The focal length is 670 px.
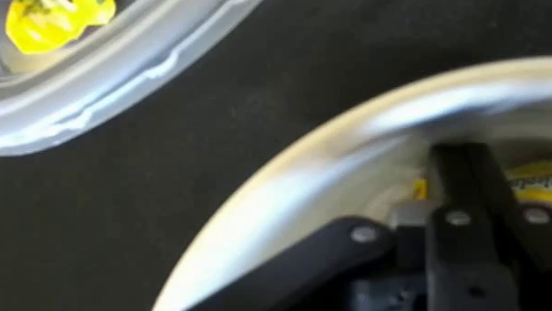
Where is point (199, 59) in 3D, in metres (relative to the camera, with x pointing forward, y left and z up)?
(0.197, 0.022, 0.028)

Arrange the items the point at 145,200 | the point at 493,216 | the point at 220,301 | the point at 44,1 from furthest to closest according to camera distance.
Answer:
the point at 145,200 → the point at 44,1 → the point at 493,216 → the point at 220,301

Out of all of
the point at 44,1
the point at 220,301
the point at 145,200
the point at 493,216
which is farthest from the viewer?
the point at 145,200

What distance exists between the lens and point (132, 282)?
219 millimetres

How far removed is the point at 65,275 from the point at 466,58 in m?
0.142

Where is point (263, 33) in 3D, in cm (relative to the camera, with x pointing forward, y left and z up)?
(19.2, 0.3, 3.5)

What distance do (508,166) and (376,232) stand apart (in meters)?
0.066

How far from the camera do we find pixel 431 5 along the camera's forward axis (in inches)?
7.12

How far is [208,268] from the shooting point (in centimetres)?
15.0

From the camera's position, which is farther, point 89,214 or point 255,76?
point 89,214

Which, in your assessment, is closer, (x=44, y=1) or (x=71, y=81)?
(x=71, y=81)

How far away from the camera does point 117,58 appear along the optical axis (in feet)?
0.463

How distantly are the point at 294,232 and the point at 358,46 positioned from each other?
0.198 ft

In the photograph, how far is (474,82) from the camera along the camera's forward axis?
0.133 metres

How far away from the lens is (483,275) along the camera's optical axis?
0.325 feet

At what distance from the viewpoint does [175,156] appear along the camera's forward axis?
206 millimetres

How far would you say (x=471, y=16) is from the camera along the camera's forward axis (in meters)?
0.179

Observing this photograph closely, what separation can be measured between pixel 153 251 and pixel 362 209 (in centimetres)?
7.4

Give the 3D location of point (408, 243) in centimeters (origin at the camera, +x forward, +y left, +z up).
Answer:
(12.4, -2.5, -1.6)

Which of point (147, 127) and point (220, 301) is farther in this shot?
point (147, 127)

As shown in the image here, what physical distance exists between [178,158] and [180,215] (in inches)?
0.71

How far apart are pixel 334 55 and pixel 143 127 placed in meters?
0.061

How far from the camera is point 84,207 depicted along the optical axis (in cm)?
21.5
